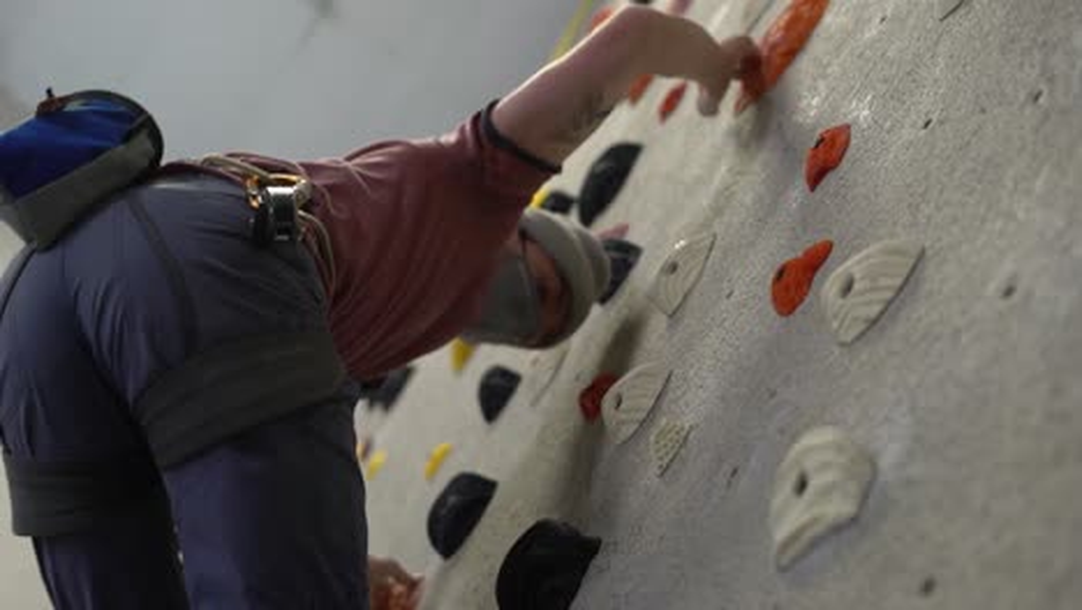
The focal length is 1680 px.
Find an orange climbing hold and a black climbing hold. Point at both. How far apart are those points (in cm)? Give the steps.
Orange climbing hold: at (798, 278), depth ~ 209.6 cm
Black climbing hold: at (458, 511), depth ~ 280.7 cm
Difference across the image ~ 59.6 cm
Depth difference = 280.7 - 209.6 = 71.1 cm
Straight-line distance = sqrt(difference across the image**2 + depth difference**2) = sqrt(59.6**2 + 71.1**2) = 92.8 cm
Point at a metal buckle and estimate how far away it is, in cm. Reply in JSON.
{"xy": [276, 206], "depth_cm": 213.1}
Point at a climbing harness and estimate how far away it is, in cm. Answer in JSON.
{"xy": [278, 209], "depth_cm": 213.1}
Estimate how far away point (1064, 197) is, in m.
1.73
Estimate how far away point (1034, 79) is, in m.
1.87
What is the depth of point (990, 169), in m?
1.85
